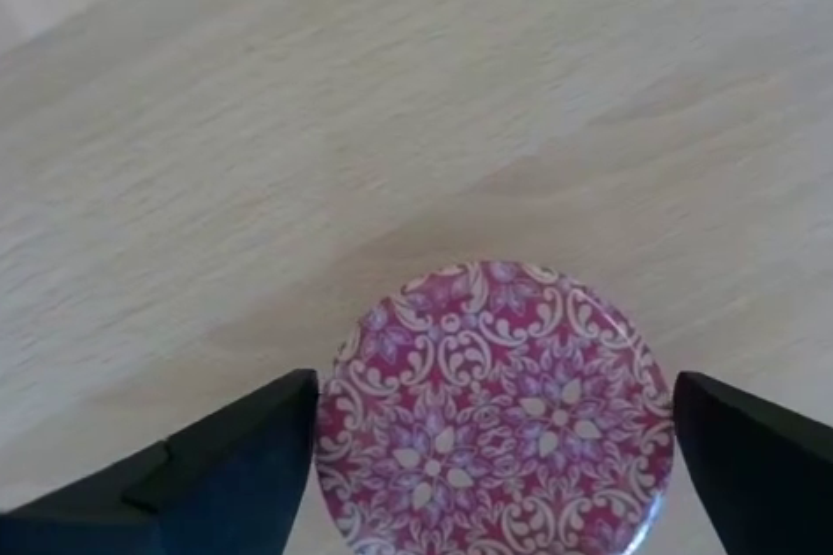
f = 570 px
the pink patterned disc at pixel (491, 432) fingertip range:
1.7cm
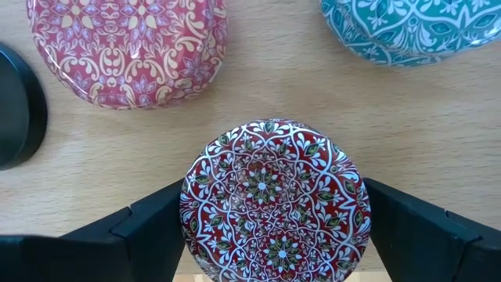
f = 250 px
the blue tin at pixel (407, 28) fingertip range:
7.3cm
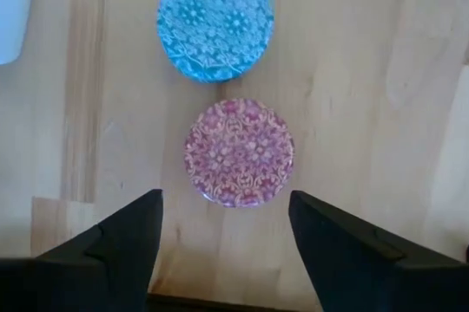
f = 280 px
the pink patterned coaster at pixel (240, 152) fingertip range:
4.8cm
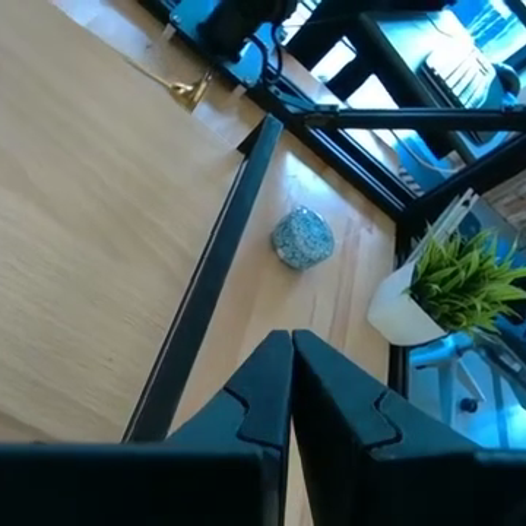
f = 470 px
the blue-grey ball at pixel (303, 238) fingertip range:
37.8cm
